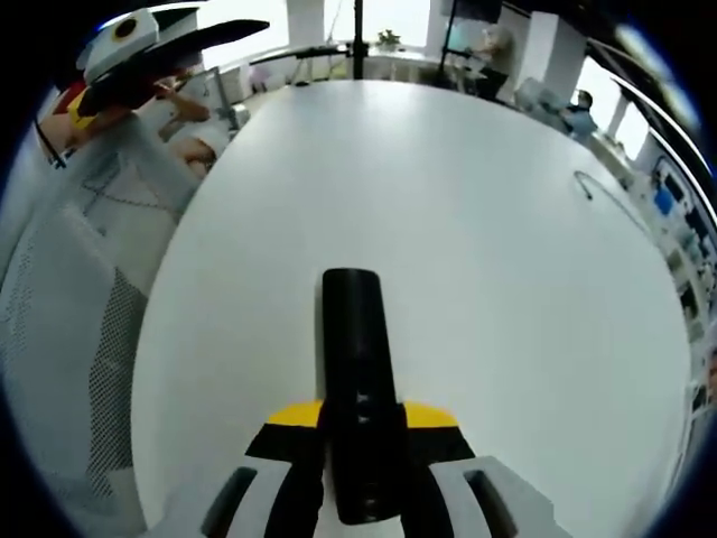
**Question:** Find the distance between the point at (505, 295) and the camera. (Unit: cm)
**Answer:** ~15.5 cm

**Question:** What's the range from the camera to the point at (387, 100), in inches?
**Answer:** ~14.1 in

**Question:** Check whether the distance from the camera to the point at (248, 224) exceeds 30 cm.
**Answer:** no

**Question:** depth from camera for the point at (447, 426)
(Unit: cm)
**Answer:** ~7.7 cm

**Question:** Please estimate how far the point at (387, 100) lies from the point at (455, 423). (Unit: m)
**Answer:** ~0.507 m

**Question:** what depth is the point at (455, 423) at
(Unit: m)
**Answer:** ~0.079 m

